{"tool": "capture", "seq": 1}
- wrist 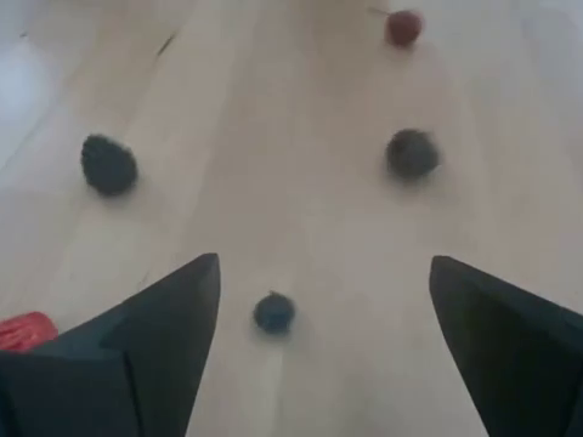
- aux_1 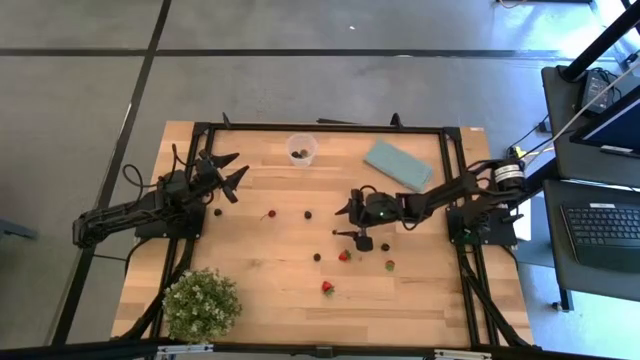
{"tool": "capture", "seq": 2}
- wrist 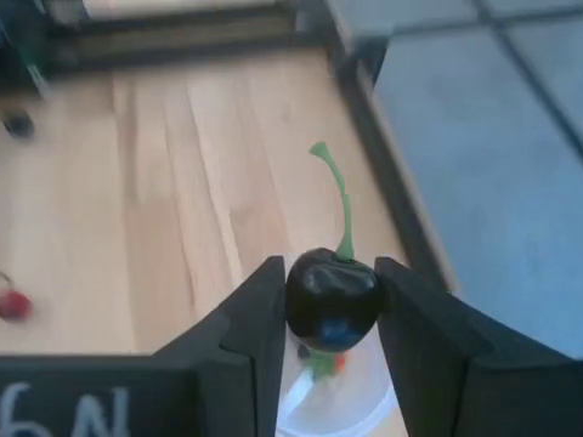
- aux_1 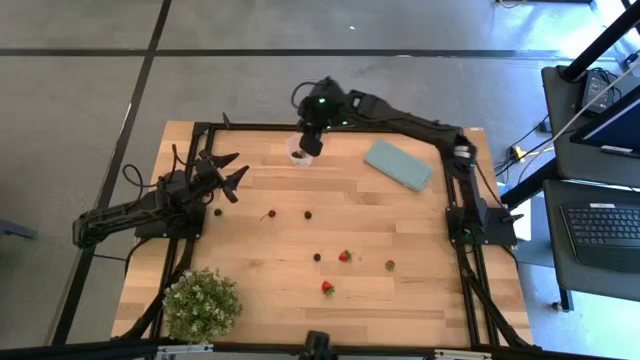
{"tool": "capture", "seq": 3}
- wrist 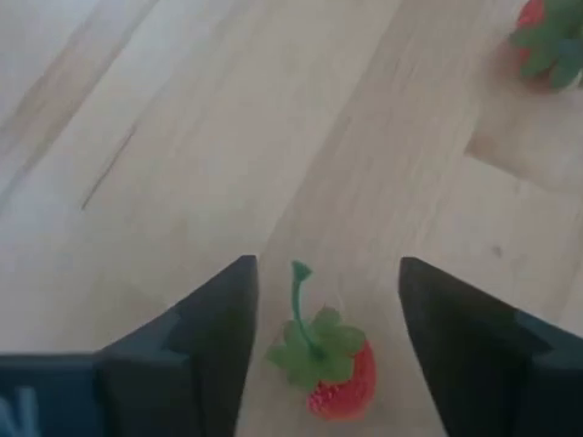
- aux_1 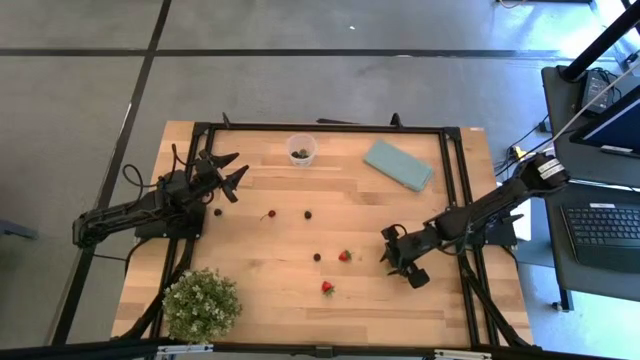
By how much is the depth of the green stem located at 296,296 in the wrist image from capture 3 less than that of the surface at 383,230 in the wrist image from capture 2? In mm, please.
239 millimeters
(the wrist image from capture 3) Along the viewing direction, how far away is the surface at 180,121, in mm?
146 millimeters
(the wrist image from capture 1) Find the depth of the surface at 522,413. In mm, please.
73 millimeters
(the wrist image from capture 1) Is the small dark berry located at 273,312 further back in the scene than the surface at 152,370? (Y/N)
Y
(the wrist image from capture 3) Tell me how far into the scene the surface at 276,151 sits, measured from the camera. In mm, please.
142 millimeters
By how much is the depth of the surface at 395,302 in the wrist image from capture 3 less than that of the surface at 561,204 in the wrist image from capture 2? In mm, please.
1288 millimeters
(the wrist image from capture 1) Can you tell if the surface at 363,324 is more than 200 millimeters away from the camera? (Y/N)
N
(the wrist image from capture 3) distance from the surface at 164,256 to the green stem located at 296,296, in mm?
46 millimeters
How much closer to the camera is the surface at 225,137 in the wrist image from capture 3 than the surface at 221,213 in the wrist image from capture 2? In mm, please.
213 millimeters
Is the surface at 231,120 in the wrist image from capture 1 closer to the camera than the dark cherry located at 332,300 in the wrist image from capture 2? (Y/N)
N
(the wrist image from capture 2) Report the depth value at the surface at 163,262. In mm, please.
332 millimeters
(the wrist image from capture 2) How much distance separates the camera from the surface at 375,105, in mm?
414 millimeters
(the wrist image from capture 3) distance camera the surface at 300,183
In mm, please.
138 millimeters
